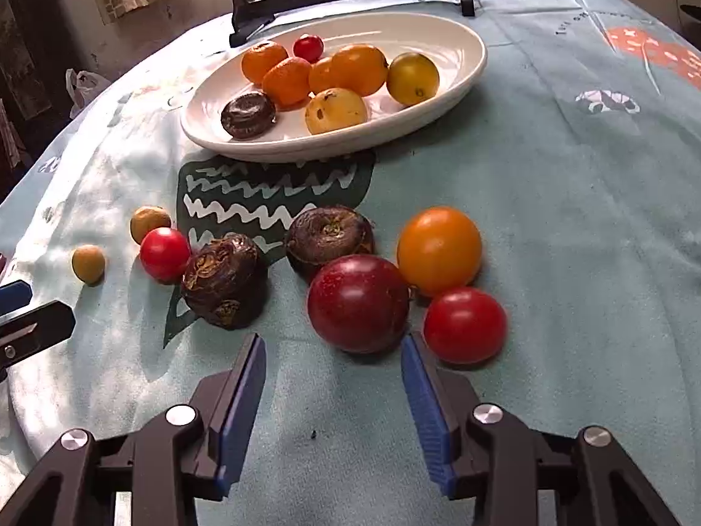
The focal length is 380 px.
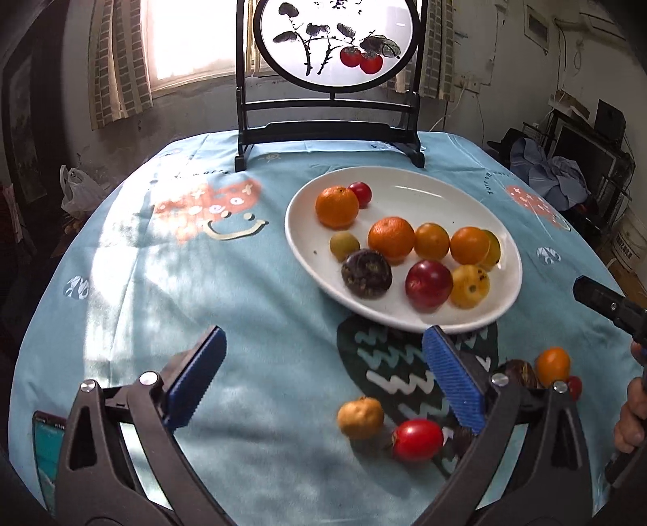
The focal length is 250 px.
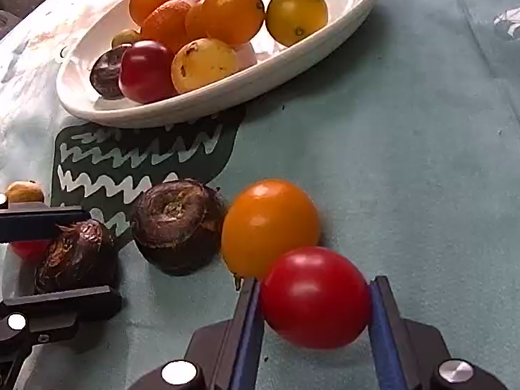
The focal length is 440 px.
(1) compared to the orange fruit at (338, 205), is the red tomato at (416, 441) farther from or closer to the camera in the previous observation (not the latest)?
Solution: closer
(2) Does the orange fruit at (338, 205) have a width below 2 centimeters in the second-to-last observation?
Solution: nope
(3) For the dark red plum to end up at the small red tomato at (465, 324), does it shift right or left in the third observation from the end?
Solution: right
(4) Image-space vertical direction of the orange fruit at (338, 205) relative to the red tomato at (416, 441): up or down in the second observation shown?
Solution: up
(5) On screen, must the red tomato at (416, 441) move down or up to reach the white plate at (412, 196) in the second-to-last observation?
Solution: up
